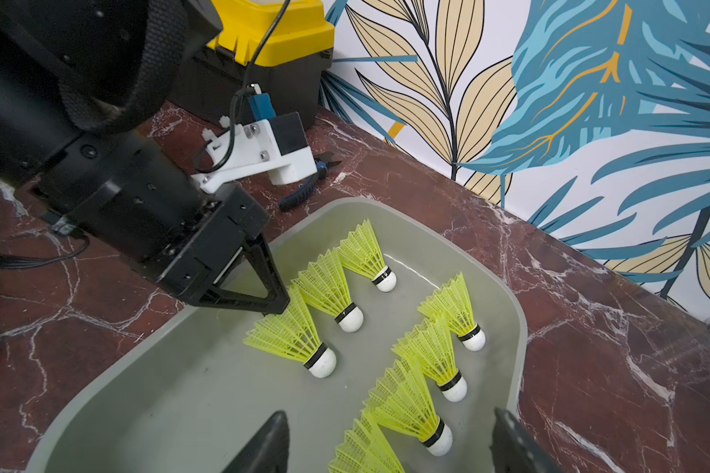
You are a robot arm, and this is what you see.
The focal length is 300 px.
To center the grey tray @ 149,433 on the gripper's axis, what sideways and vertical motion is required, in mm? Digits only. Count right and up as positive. [-181, -123]
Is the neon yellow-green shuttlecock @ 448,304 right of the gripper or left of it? right
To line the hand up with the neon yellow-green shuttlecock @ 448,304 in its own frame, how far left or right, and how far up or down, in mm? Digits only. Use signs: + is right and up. [62, -101]
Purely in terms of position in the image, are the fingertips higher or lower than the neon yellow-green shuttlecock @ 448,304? lower
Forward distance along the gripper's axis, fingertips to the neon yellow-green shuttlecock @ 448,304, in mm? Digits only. 207
